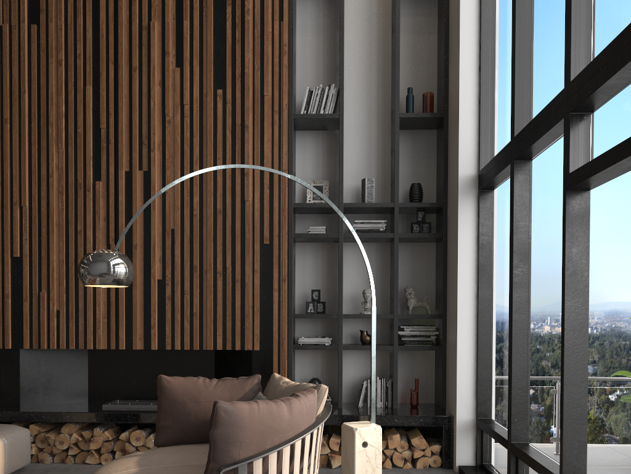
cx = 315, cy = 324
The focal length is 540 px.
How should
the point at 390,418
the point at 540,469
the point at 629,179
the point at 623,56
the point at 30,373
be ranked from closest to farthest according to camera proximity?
the point at 623,56 → the point at 540,469 → the point at 390,418 → the point at 30,373 → the point at 629,179

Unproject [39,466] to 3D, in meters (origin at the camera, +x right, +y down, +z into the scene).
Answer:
(-2.40, 1.23, 4.69)

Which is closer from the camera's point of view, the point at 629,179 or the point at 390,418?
the point at 390,418

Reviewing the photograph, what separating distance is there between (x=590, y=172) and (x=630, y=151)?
0.34 meters

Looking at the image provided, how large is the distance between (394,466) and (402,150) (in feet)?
9.83

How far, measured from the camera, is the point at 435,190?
5272 millimetres

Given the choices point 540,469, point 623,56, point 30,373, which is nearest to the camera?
point 623,56

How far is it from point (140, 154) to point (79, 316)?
1570 millimetres

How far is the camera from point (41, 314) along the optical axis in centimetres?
489

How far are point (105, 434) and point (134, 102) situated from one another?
9.71ft

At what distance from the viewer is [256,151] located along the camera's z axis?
4809 millimetres

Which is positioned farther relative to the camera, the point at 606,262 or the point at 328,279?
the point at 606,262

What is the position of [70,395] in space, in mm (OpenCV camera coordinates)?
(-2393, 686, 5270)

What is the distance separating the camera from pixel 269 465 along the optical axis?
9.29 ft

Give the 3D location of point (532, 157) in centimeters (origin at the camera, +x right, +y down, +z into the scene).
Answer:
(143, -110, 355)

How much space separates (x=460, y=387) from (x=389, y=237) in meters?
1.50

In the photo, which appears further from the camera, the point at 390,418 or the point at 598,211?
the point at 598,211

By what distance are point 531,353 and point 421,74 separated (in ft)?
10.3

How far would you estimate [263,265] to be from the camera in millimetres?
4854

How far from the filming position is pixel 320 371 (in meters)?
5.34

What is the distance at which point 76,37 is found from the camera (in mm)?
4874

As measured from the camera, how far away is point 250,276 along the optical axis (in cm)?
485

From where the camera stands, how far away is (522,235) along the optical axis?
11.9 feet
